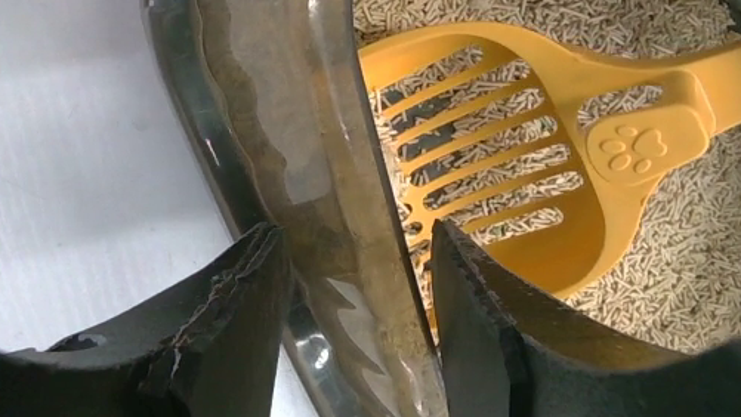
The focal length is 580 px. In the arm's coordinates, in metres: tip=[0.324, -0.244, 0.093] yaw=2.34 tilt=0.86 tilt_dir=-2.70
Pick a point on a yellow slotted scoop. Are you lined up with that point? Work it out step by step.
Yellow slotted scoop: at (726, 79)
Spot straight below the gripper: (357, 232)
Offset right in the picture ≈ 0.092 m
Offset up in the picture ≈ 0.040 m
Picture right, in the arm's axes = (cos(yaw), sin(yaw)) = (cos(2.34), sin(2.34)) = (-0.696, 0.718)
Picture up, in the arm's axes = (-sin(yaw), cos(yaw)) = (-0.718, -0.696)
Move = offset right · picture right + offset up · picture up = 0.092 · (-0.696, 0.718) + 0.040 · (-0.718, -0.696) = (-0.093, 0.038) m
New position = tip + move = (0.324, -0.244) + (-0.093, 0.038) = (0.231, -0.206) m
Length of the move = √((-0.093)² + 0.038²) = 0.100 m
Lined up (within 0.02 m)? 0.100 ≥ 0.02, so no
